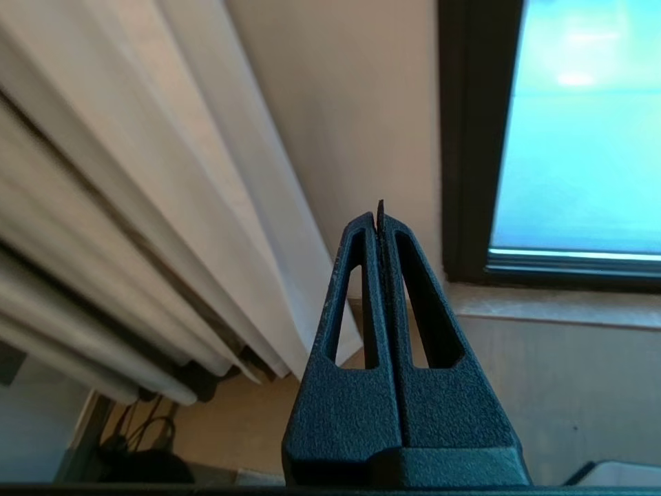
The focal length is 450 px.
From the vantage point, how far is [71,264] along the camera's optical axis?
23.88 inches

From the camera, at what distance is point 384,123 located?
1.872ft

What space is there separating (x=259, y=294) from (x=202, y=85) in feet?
1.02

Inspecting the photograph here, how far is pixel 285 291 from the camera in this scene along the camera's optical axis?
2.125 feet

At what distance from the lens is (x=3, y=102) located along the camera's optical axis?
41.4 cm

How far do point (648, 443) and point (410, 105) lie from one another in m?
0.81

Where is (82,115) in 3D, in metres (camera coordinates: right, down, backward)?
(-0.214, -0.114, -0.391)

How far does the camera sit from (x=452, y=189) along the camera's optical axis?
806 mm

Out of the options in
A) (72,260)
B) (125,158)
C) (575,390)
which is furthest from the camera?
(575,390)

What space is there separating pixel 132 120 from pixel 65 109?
0.06 m

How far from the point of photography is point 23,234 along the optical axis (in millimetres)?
576

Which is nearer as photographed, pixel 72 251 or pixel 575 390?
pixel 72 251

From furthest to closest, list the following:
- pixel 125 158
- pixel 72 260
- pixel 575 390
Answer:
pixel 575 390, pixel 72 260, pixel 125 158

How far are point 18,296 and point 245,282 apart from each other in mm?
331

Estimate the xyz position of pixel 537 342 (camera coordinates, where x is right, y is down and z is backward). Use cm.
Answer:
(46.6, 21.3, -99.3)

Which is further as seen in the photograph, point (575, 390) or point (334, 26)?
point (575, 390)

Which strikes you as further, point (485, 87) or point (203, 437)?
point (203, 437)

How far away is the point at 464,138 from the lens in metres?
0.70

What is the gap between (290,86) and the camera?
0.54m

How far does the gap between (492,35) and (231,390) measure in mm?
928

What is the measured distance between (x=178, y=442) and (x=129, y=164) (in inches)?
33.42

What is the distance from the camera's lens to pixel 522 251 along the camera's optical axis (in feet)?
3.55

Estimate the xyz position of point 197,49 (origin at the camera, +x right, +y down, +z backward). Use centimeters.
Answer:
(-11.7, -17.5, -39.9)
